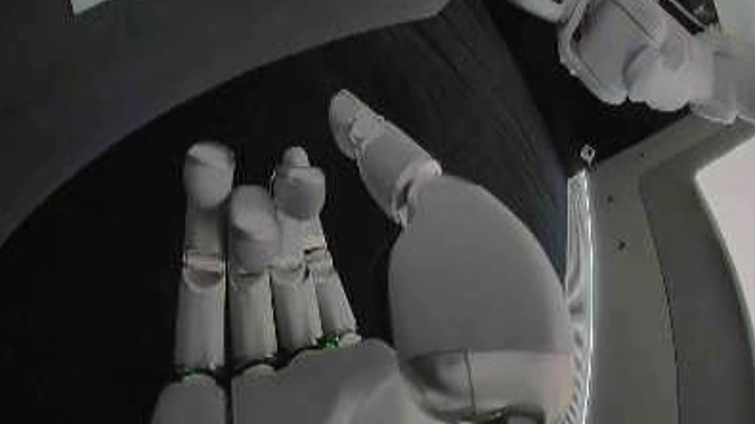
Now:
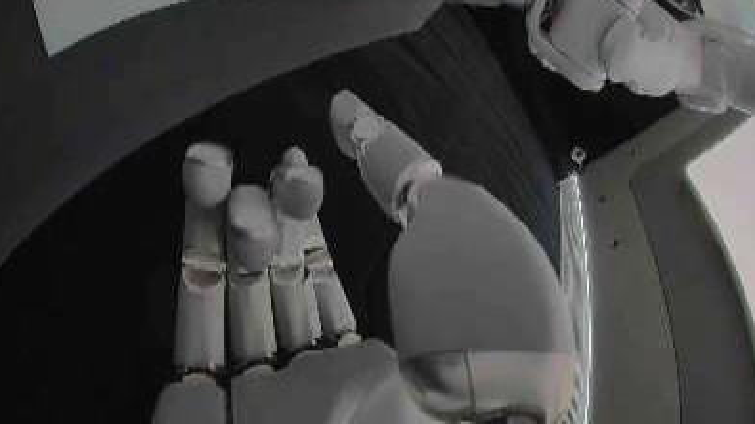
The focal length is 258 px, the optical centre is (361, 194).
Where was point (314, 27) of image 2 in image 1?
[336, 6]
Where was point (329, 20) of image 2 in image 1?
out of view
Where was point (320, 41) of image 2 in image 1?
[340, 20]
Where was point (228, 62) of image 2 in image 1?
[251, 34]
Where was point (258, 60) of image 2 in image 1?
[280, 34]
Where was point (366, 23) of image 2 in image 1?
[385, 6]
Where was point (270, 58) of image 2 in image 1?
[291, 33]
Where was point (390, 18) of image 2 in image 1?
[409, 2]
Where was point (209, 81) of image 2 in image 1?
[231, 52]
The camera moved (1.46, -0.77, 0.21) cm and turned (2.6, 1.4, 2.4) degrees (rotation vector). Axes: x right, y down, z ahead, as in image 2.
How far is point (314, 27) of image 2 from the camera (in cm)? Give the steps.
In image 1: (336, 6)
Lens distortion: too large to triangulate
Depth by eye ≈ 34.1 cm
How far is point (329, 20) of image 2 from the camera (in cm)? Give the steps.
In image 1: out of view, so can't triangulate
Depth by eye ≈ 35.4 cm
